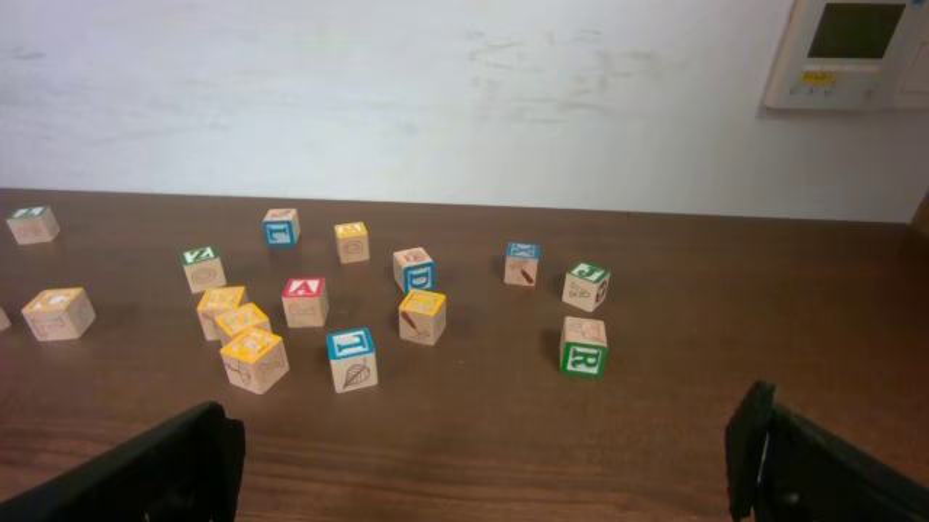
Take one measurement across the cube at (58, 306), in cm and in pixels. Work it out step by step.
Actual span ~ 4.0 cm
Endpoints: (57, 288), (60, 339)
Apparent span = sqrt((60 - 57)**2 + (339 - 288)**2) = 51 px
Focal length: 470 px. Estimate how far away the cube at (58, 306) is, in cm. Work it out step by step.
Distance from the camera = focal length * actual span / apparent span = 470 * 4.0 / 51 = 36.9 cm
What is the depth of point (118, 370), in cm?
34.5
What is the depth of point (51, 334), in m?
0.37
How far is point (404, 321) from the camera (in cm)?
37.6
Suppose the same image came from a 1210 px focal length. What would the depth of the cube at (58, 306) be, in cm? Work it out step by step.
Distance from the camera = focal length * actual span / apparent span = 1210 * 4.0 / 51 = 94.9 cm
